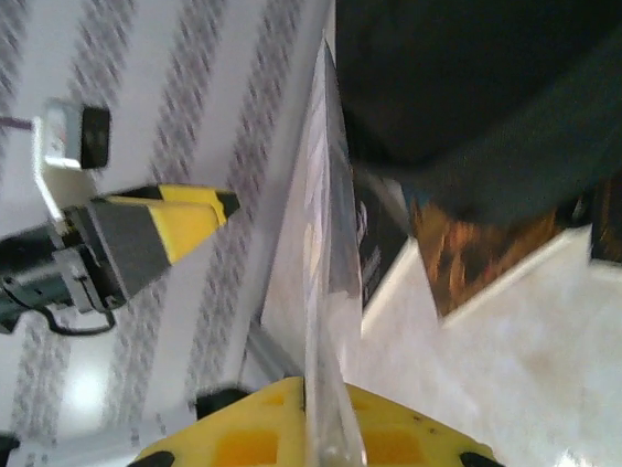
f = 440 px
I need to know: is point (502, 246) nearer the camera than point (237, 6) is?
yep
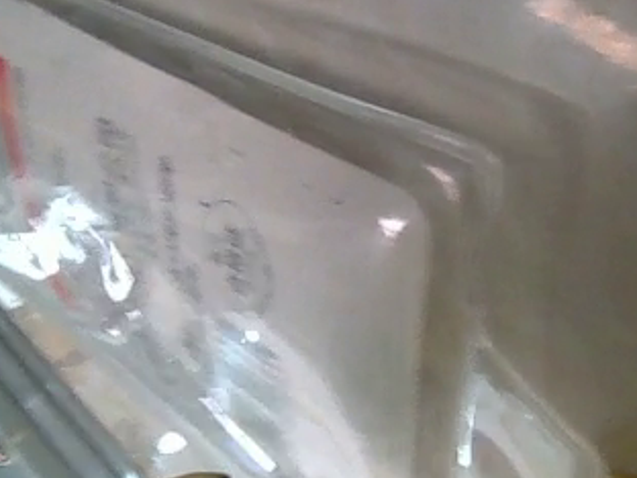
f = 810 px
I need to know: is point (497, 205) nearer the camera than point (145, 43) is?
yep
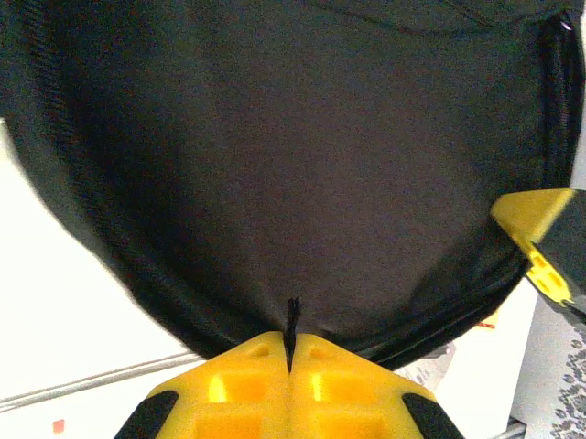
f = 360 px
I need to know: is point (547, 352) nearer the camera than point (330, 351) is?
nope
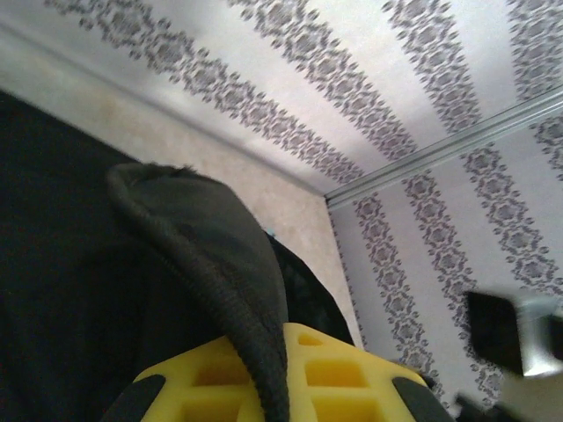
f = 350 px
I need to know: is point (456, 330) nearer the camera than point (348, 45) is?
nope
